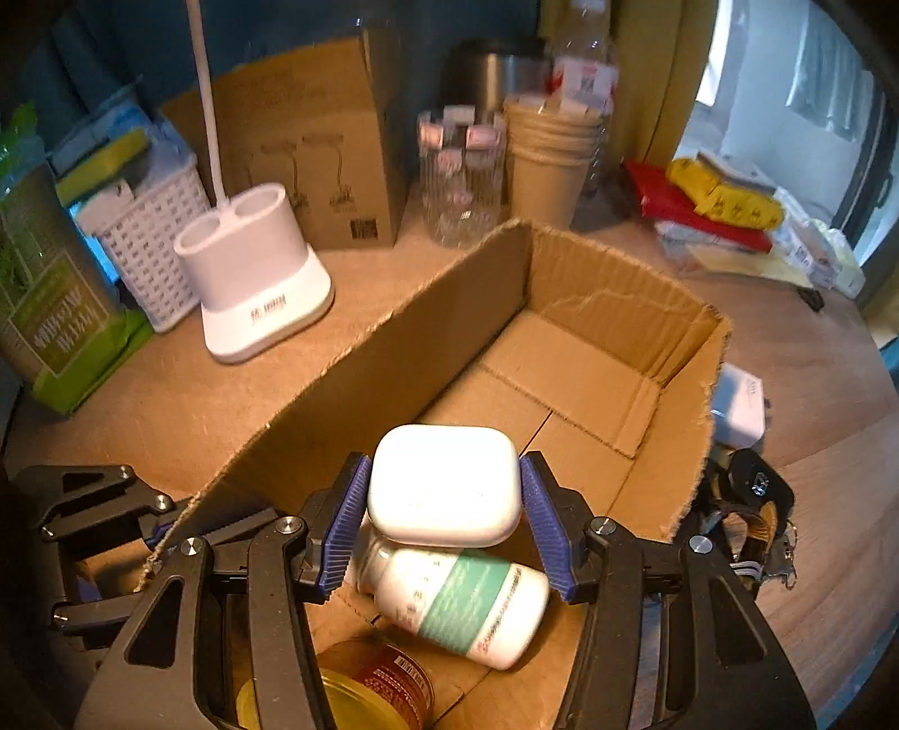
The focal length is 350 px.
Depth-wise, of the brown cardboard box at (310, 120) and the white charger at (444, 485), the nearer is the white charger.
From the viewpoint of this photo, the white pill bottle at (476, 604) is 9.1 centimeters away.
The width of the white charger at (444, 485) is 4.9 centimeters.
